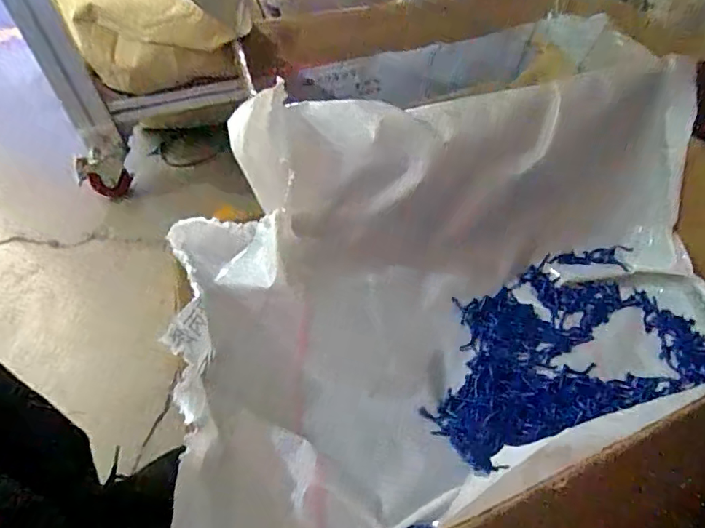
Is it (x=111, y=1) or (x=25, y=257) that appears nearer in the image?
(x=111, y=1)

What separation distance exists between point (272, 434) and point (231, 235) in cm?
23.4

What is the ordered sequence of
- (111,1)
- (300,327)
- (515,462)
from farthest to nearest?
(111,1)
(300,327)
(515,462)

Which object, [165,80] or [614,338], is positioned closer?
[614,338]

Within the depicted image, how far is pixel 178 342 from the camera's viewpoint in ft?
1.342

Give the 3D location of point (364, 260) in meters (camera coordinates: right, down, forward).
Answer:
(0.019, -0.003, 0.640)

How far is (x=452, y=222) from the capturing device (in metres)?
0.668

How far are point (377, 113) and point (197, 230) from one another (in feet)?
0.803

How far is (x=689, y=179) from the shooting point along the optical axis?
0.646 metres

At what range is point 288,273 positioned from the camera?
56.2 centimetres

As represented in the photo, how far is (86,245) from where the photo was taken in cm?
102.1

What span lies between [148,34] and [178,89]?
11.0 cm

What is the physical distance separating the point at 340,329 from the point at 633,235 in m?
0.457

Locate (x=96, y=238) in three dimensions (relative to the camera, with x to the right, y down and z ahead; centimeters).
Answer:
(-47.5, -4.3, 103.3)

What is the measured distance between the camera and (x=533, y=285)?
69.9 centimetres

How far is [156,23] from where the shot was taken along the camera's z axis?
32.84 inches

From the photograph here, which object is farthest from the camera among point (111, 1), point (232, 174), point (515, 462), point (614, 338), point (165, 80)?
point (232, 174)

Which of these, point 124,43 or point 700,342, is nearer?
point 700,342

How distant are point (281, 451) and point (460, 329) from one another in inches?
12.60

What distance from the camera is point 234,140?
548 mm

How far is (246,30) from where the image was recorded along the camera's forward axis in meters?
0.915

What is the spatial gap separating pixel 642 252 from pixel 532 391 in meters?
0.279

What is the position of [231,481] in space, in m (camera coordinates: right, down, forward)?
(-0.094, 0.175, 0.402)
